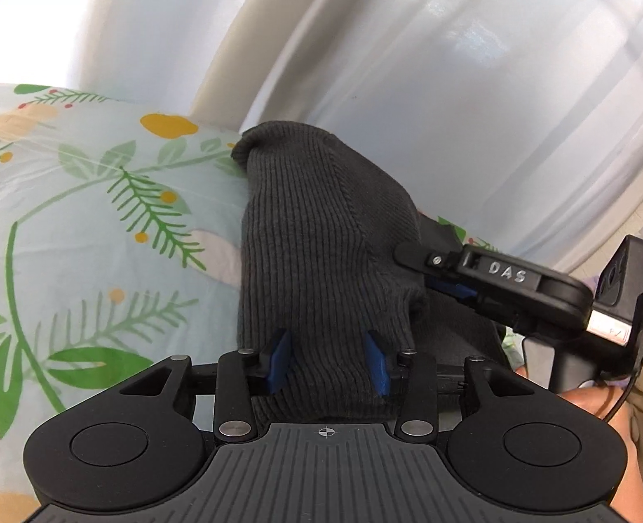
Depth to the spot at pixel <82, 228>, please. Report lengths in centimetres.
15.9
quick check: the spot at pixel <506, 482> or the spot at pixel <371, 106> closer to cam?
spot at pixel <506, 482>
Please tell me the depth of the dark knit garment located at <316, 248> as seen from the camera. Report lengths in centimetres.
16.0
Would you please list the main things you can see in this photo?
I can see a dark grey ribbed knit garment, a leaf-patterned fabric, pale sheer curtains, a black gripper, another black device marked "DAS", and part of a person's hand or arm.
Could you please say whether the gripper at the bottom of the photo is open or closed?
It is open.
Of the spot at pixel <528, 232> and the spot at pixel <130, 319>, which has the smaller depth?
spot at pixel <130, 319>
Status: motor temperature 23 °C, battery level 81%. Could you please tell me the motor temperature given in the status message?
The motor temperature is 23 °C.
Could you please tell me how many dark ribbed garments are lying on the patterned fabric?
There is one dark ribbed garment on the patterned fabric.
